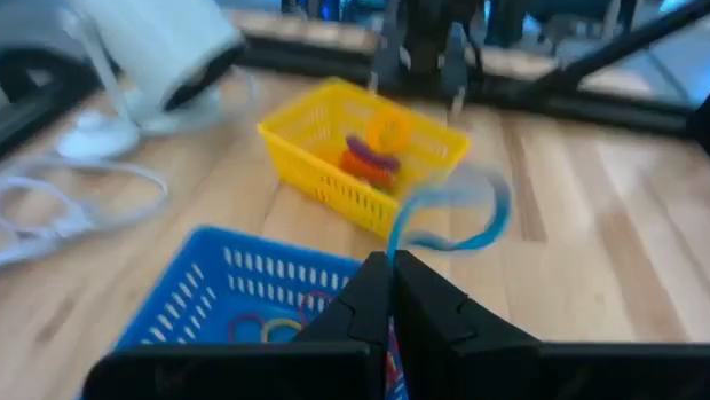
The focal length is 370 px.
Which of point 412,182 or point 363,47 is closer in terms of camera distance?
point 412,182

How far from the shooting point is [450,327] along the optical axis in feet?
0.205

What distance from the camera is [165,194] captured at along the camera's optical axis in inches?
12.54

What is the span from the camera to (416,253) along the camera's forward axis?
0.302 m

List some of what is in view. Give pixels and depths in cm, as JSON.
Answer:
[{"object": "yellow bin", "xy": [368, 154], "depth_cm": 33.6}]

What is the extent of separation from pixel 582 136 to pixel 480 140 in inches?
5.37

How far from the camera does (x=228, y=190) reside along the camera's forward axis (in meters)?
0.334

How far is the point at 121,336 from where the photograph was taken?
0.582 feet

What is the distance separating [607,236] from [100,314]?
411 mm

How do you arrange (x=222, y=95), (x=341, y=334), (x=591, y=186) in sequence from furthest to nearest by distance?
1. (x=222, y=95)
2. (x=591, y=186)
3. (x=341, y=334)

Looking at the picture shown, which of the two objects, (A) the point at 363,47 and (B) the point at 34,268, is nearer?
(B) the point at 34,268

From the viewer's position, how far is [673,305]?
28.7 cm

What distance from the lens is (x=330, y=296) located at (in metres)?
0.238

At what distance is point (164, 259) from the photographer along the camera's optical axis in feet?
0.911

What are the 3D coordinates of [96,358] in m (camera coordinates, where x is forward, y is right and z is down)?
(0.224, -0.157, 0.096)

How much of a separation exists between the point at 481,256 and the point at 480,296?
0.039 meters

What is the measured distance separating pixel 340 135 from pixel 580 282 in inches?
10.05

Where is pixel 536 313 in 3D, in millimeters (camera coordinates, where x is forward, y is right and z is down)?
(272, 135, 84)
